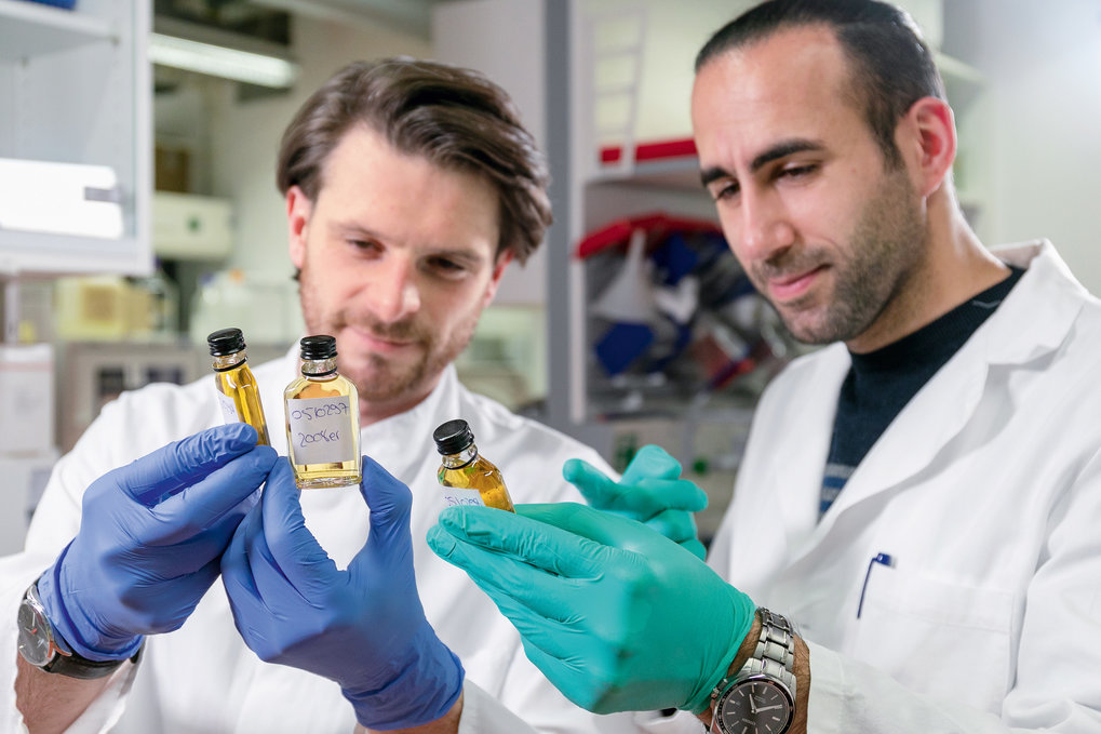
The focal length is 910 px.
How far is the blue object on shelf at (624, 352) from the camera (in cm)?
239.5
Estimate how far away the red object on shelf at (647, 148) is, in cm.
222.7
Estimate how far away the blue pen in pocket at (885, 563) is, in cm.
113.9
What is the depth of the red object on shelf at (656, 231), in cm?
236.1
